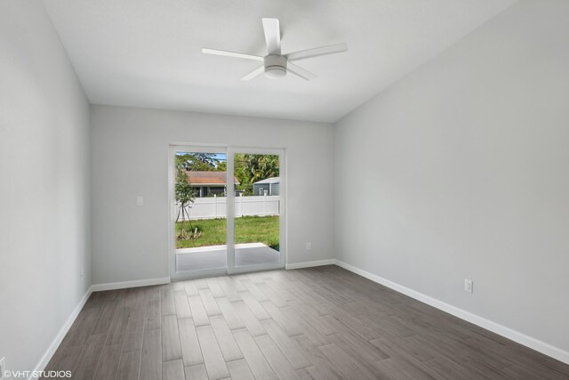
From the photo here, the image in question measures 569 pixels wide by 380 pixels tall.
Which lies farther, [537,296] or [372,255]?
[372,255]

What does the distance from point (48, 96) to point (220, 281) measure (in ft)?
9.92

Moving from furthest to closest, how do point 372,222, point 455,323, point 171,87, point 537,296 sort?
1. point 372,222
2. point 171,87
3. point 455,323
4. point 537,296

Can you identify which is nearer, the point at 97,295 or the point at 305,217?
the point at 97,295

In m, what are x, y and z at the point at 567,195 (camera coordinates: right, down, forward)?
(2.20, 0.04, 2.37)

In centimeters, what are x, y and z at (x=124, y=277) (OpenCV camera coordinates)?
(-219, 119, 416)

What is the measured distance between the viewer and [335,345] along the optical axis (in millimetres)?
2609

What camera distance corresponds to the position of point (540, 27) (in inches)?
99.3

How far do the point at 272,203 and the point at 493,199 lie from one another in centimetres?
312

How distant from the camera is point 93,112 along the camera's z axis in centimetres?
403

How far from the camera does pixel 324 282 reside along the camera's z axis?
4.36 metres

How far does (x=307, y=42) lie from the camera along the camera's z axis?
301 cm

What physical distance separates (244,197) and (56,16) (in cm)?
310

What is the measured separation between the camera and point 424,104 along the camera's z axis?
3613 mm

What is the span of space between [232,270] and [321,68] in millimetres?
3209

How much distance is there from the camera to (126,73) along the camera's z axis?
11.2 feet

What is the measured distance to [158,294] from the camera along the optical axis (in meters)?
3.93

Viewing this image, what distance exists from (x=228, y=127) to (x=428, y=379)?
12.9ft

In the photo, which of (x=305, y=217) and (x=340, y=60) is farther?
(x=305, y=217)

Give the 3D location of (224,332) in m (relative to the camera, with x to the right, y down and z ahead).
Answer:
(-0.57, 1.34, 2.87)

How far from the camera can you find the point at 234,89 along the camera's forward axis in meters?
3.93

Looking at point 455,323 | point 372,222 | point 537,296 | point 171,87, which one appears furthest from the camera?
point 372,222

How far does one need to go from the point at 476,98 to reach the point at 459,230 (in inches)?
53.2
